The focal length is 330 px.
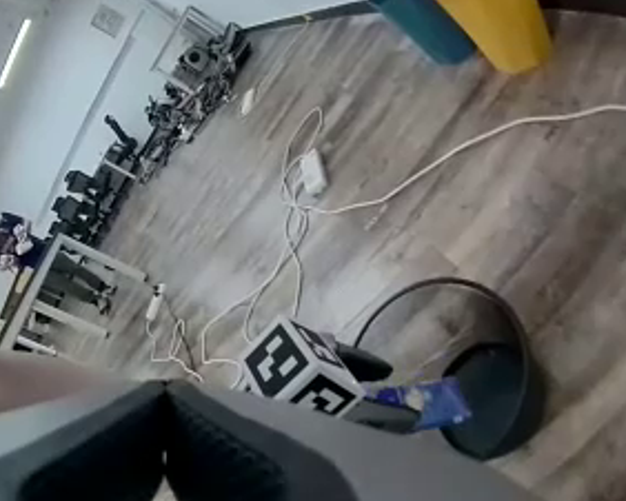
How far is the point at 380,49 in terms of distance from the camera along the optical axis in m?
1.38

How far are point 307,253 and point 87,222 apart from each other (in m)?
5.68

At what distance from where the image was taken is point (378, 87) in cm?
129.8

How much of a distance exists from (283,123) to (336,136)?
0.56 meters

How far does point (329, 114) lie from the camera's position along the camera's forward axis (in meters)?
1.50

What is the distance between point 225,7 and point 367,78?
2.67 meters

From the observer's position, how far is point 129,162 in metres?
5.25

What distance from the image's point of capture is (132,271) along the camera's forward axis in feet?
7.98

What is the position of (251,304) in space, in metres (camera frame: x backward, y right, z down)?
(-1.285, -0.223, 0.210)

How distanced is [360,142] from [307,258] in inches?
18.07

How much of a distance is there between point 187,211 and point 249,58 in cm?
177.3

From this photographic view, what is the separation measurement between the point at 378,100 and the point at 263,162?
76.4 centimetres

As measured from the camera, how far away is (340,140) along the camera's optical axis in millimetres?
1346

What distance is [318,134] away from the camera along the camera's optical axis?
1496 millimetres

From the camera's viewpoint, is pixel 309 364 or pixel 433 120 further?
pixel 433 120

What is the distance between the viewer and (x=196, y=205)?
7.707 feet

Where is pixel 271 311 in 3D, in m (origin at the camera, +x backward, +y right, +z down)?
(-1.191, -0.136, 0.214)

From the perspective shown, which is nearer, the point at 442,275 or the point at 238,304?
the point at 442,275

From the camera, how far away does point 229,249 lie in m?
1.65

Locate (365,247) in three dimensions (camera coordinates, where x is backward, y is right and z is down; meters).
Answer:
(-1.023, 0.149, -0.009)

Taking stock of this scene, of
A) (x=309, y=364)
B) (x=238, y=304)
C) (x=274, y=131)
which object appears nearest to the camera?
(x=309, y=364)

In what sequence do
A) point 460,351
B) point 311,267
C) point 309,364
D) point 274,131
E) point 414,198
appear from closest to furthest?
point 309,364, point 460,351, point 414,198, point 311,267, point 274,131

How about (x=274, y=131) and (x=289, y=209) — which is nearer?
(x=289, y=209)
